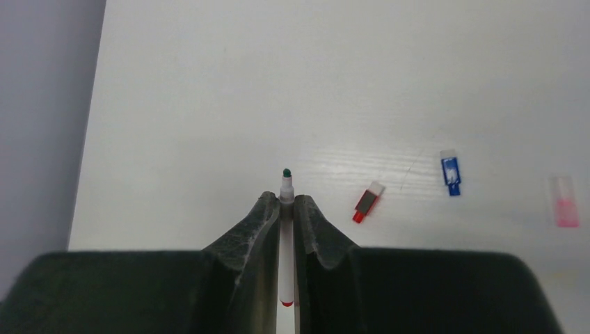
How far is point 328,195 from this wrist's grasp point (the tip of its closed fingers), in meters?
0.17

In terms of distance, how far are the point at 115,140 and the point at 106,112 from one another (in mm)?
58

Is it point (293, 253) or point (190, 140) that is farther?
point (190, 140)

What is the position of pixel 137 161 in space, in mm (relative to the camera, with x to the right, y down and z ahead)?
(-234, -6, 450)

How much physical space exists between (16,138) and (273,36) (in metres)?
0.46

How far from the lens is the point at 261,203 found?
12.7 cm

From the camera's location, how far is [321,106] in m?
0.33

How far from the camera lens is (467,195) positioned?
0.26 meters

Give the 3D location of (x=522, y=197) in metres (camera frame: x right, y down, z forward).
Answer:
(0.188, 0.026, 0.242)

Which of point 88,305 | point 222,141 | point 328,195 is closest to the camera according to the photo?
point 88,305

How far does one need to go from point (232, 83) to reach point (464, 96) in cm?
26.4

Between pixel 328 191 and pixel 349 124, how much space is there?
7.4 cm

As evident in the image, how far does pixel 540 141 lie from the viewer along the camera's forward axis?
0.24 m

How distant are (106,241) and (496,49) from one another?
557 millimetres

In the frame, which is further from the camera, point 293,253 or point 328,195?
point 328,195

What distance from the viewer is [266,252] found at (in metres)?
0.09

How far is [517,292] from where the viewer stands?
3.1 centimetres

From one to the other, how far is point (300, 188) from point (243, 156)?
0.283 ft

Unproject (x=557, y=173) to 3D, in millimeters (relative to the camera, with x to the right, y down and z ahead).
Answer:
(209, 6, 234)

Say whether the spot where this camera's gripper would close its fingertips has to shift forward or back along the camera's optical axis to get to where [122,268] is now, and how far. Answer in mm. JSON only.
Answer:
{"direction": "back", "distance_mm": 117}

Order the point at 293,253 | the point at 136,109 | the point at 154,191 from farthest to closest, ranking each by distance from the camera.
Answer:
the point at 136,109, the point at 154,191, the point at 293,253

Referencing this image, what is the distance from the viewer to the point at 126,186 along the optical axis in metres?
0.46

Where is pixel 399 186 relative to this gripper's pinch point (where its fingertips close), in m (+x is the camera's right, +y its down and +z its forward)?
(0.104, 0.002, 0.135)

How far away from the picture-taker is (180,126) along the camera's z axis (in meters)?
0.42

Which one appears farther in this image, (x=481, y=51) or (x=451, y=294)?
(x=481, y=51)

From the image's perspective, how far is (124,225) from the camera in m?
0.45

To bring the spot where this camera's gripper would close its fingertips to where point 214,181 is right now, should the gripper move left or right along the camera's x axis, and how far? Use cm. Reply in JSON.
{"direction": "left", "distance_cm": 9.7}
